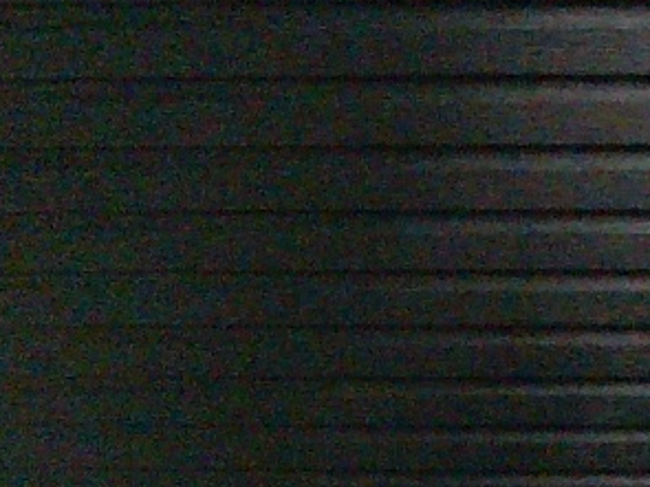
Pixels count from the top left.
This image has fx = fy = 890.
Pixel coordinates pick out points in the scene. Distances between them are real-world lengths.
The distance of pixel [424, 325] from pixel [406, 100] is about 81mm.
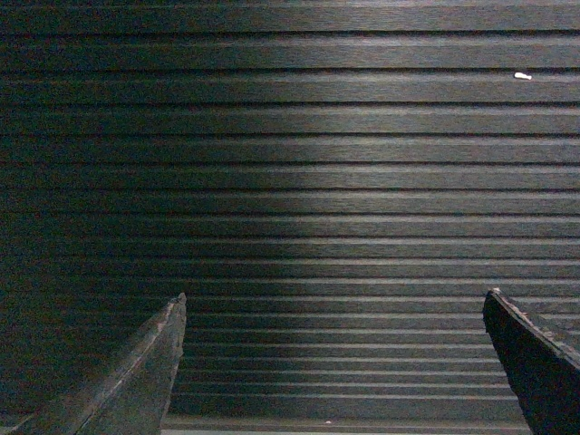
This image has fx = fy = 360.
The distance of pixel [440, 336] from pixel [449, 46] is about 271mm.
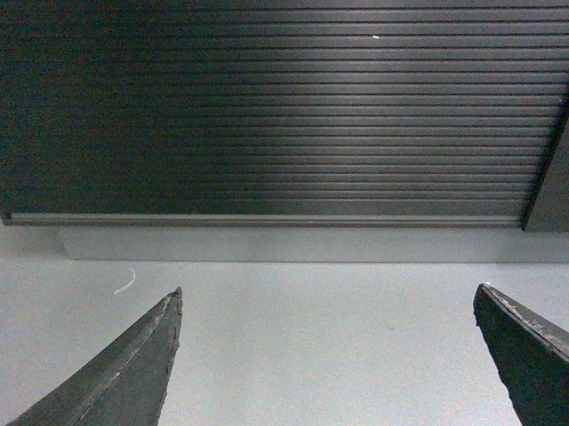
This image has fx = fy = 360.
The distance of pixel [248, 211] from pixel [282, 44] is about 389mm.
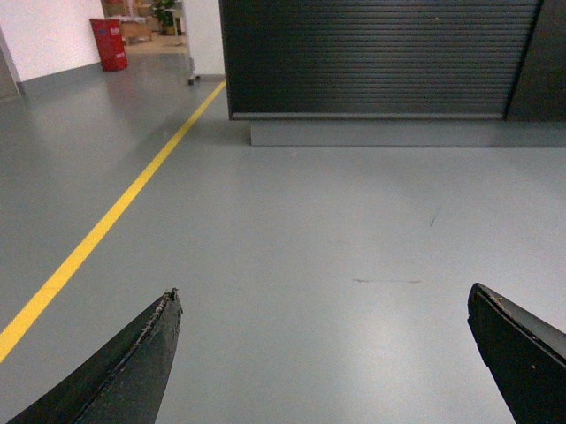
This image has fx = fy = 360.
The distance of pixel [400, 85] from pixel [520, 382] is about 1763mm.
